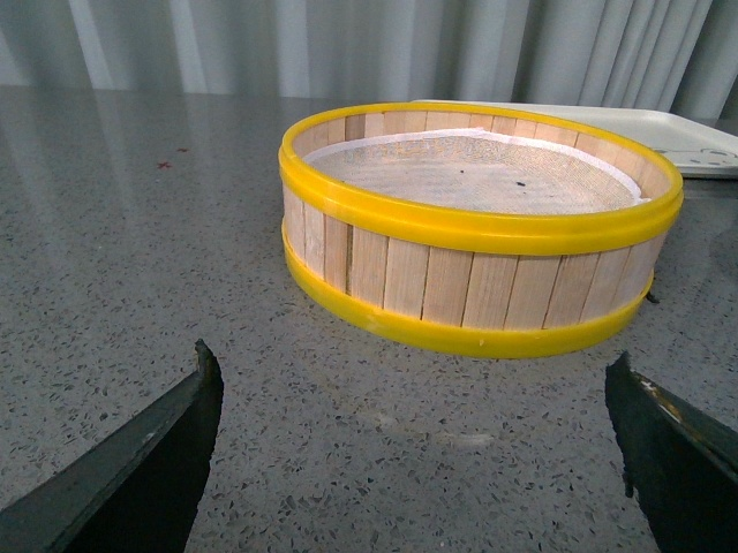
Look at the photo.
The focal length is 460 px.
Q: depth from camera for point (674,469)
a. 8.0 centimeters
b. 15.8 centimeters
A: a
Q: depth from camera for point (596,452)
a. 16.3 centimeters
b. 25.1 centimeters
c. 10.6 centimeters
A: a
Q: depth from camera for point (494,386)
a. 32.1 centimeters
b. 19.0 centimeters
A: b
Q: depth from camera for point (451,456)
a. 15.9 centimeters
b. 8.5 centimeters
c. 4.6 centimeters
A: a
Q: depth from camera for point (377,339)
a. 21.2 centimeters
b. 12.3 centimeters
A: a
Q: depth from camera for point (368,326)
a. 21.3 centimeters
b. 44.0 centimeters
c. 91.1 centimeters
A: a
